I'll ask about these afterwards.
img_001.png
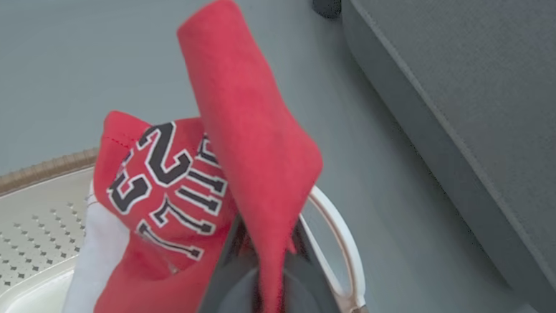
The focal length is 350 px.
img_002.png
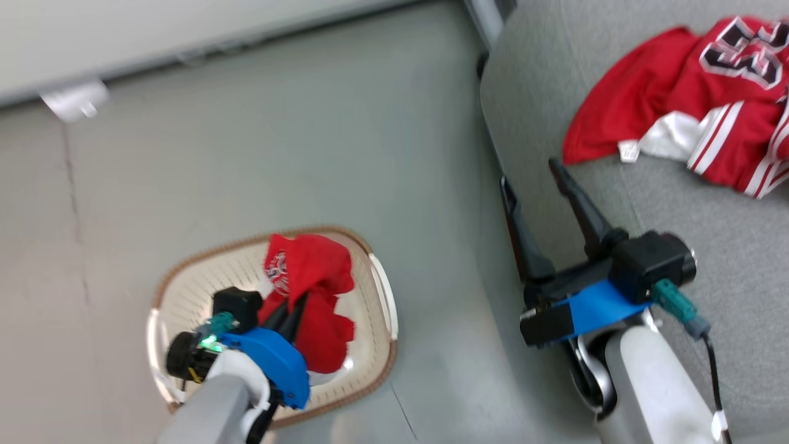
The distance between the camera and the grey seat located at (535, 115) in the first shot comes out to 32.0 cm.
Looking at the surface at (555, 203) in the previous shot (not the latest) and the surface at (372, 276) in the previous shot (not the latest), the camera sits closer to the surface at (555, 203) in the previous shot (not the latest).
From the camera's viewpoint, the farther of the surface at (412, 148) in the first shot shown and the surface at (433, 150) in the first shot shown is the surface at (412, 148) in the first shot shown.
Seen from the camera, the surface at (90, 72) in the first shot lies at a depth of 44.7 cm.
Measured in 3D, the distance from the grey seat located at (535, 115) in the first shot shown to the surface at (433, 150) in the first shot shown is 13.4 cm.
